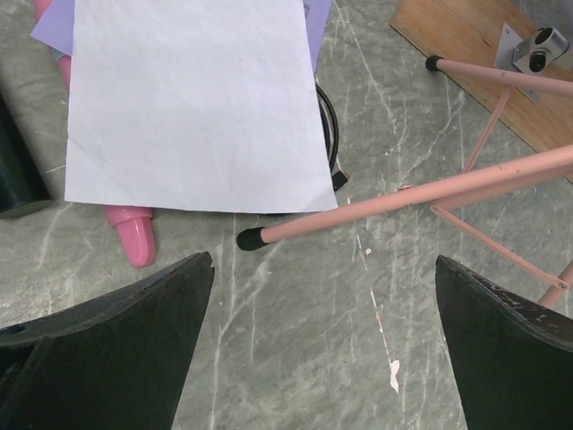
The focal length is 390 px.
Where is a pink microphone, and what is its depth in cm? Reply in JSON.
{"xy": [128, 219], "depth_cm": 29.2}
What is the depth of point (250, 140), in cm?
34.3
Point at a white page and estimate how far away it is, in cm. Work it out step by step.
Position in the image: (197, 127)
Edges: (69, 106), (317, 106)
Size in pixels = 317 - 69 = 248 px
Physical size ~ 20.8 cm
Depth = focal length * physical size / size in pixels = 390 * 20.8 / 248 = 32.7 cm
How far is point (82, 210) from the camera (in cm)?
30.2
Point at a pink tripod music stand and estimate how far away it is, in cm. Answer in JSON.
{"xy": [468, 187], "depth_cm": 27.8}
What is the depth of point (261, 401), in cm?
33.9
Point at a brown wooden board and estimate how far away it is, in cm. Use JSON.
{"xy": [450, 27], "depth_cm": 55.0}
